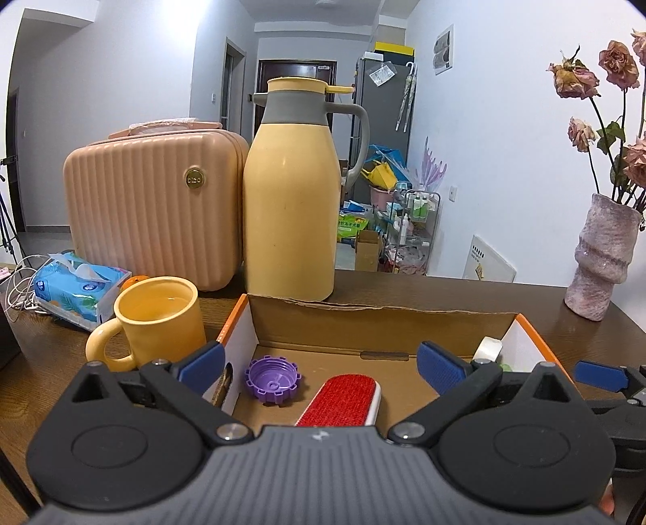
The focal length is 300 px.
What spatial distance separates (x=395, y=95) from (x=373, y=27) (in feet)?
5.337

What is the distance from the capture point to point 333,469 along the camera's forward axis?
4.8cm

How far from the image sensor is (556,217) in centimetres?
79.0

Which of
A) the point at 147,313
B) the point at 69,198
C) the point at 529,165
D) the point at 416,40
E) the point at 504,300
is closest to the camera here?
the point at 147,313

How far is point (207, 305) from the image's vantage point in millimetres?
411

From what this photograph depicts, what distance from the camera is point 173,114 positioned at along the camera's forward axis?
2.154 metres

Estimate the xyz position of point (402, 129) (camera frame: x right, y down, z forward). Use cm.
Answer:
(78.3, -135.2, 263.8)

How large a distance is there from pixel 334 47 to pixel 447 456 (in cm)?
487.9

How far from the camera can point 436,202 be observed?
6.170 ft

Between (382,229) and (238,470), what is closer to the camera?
(238,470)

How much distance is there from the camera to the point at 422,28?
2.035 metres

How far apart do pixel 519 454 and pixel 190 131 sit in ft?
1.460

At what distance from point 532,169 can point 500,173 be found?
0.249 metres

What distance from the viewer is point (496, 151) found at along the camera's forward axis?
117.8cm

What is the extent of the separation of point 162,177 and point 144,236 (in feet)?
0.305

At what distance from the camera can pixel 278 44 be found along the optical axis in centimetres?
359.5

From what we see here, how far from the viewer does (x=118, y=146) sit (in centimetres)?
32.4

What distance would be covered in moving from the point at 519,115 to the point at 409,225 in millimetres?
1095

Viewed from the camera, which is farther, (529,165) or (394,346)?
(529,165)

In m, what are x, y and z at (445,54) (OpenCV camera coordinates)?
(0.868, -1.502, 1.588)

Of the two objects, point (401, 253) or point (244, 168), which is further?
point (401, 253)

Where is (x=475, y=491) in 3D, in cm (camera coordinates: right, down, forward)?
(2.8, 4.0, 3.8)

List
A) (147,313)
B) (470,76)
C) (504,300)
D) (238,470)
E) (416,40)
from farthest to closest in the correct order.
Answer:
(416,40) → (470,76) → (504,300) → (147,313) → (238,470)
